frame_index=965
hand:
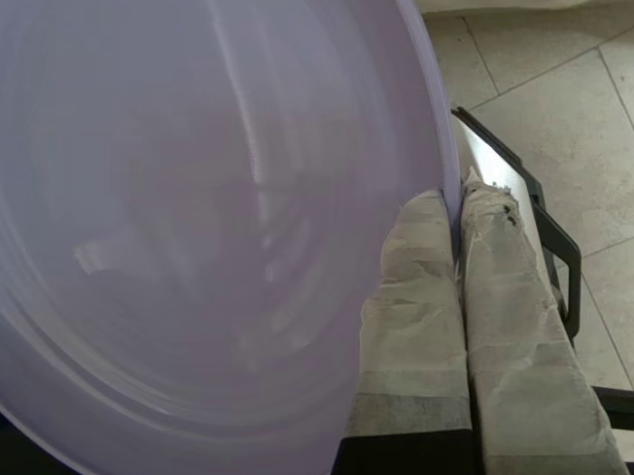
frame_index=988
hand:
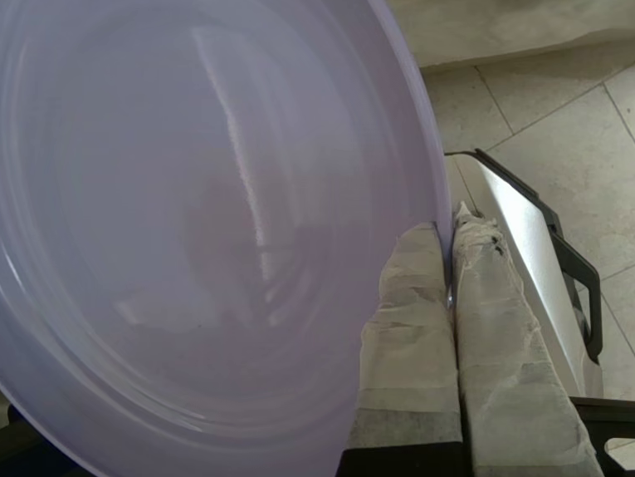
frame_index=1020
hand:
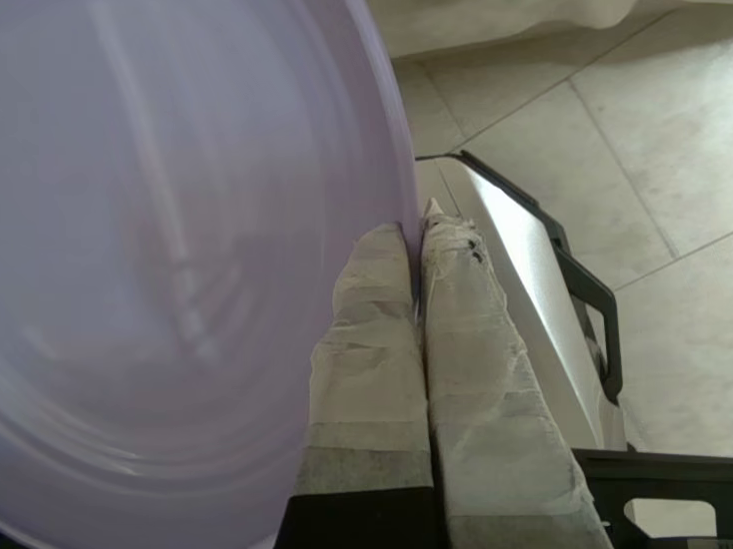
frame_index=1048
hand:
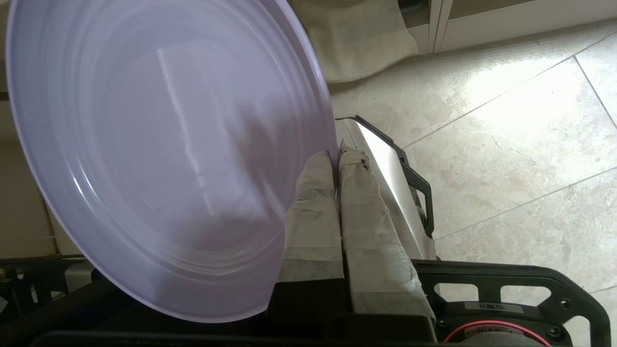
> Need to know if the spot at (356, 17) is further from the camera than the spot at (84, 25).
yes
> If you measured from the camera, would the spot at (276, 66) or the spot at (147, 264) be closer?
In the comparison between the spot at (276, 66) and the spot at (147, 264), the closer to the camera is the spot at (276, 66).
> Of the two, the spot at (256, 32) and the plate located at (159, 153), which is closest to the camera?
From the camera's viewpoint, the closer of the spot at (256, 32) and the plate located at (159, 153) is the spot at (256, 32).
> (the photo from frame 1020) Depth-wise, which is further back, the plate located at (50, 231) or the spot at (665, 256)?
Of the plate located at (50, 231) and the spot at (665, 256), the one with the larger depth is the spot at (665, 256).
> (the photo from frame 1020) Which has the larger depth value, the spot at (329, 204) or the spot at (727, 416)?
Between the spot at (329, 204) and the spot at (727, 416), the more distant from the lens is the spot at (727, 416).
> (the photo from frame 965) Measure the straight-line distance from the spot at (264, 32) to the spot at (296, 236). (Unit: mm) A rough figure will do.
The 3D distance between the spot at (264, 32) and the spot at (296, 236) comes to 59 millimeters.
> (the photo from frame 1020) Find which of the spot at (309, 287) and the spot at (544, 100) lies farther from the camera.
Of the two, the spot at (309, 287) and the spot at (544, 100), the farther is the spot at (544, 100).
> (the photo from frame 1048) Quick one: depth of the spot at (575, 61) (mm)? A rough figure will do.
From where the picture was taken, the spot at (575, 61) is about 838 millimeters away.
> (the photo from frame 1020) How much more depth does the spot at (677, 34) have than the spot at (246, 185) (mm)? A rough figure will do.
The offset in depth of the spot at (677, 34) relative to the spot at (246, 185) is 754 millimeters.
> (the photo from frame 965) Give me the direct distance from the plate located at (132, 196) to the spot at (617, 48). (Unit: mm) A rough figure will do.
distance from the plate located at (132, 196) to the spot at (617, 48) is roughly 947 millimeters
